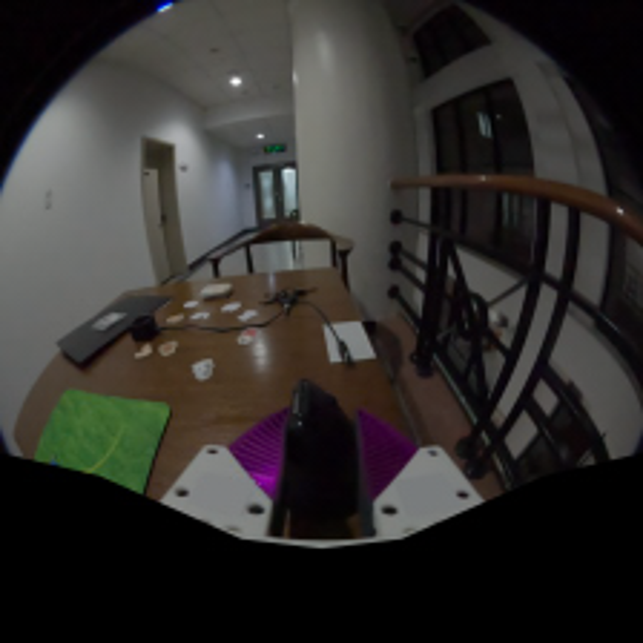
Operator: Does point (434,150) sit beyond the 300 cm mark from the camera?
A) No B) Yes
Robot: B
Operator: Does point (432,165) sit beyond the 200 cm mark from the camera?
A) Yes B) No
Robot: A
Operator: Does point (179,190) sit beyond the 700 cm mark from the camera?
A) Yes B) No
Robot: B
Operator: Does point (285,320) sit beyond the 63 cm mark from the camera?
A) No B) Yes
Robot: A
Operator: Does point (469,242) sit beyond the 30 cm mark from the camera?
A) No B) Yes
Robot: B
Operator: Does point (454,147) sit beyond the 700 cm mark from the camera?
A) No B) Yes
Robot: A
